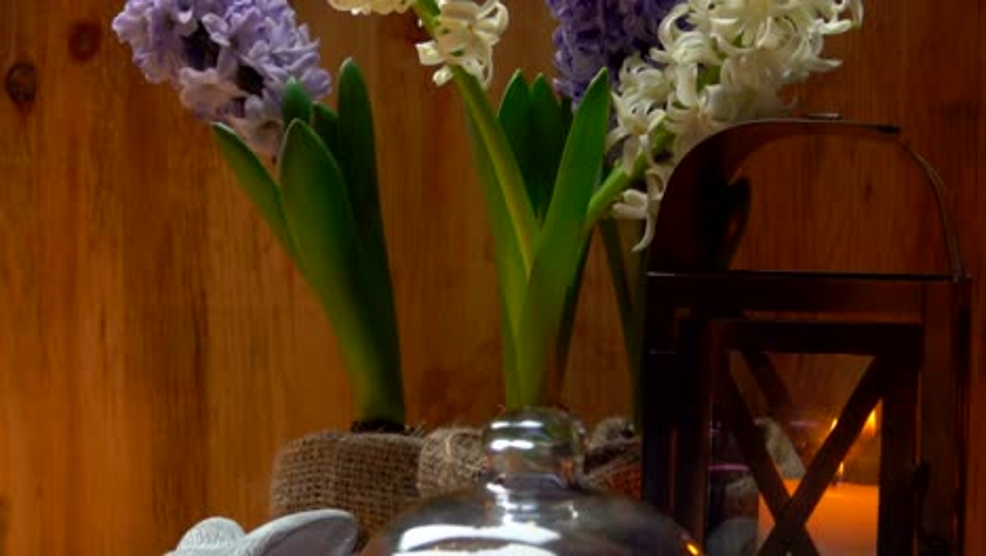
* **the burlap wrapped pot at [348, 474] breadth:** 8.3 cm
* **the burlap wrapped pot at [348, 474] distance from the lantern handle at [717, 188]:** 27.0 cm
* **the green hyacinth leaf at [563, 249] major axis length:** 18.6 cm
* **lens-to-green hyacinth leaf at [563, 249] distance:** 116.3 cm
